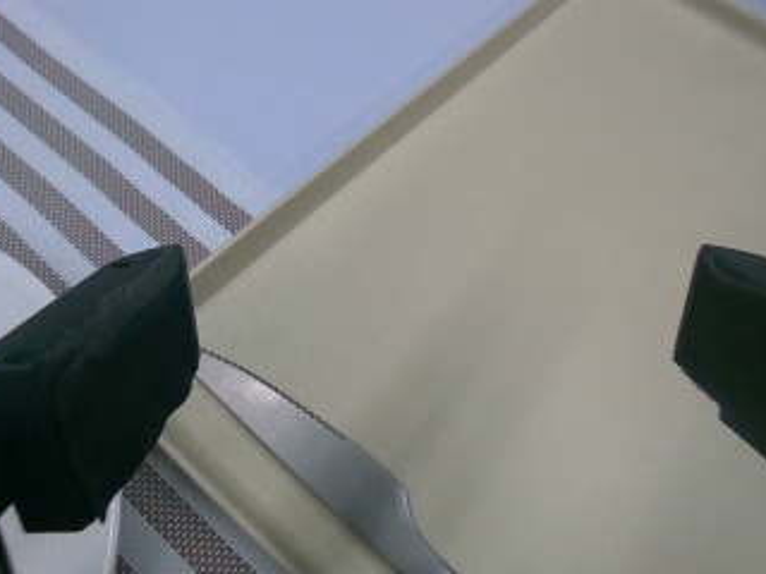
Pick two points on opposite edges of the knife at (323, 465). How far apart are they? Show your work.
True size ≈ 2.0 cm
Endpoints: (307, 484), (348, 440)
Size in the image = sqrt((348 - 307)^2 + (484 - 440)^2) = 60 px
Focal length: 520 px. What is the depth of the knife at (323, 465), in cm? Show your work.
Depth = focal length * true size / size in the image = 520 * 2.0 / 60 = 17.3 cm
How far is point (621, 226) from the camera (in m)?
0.240
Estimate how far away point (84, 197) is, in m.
0.216
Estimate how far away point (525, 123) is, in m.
0.264
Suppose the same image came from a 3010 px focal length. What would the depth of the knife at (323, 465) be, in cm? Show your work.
Depth = focal length * true size / size in the image = 3010 * 2.0 / 60 = 100.3 cm
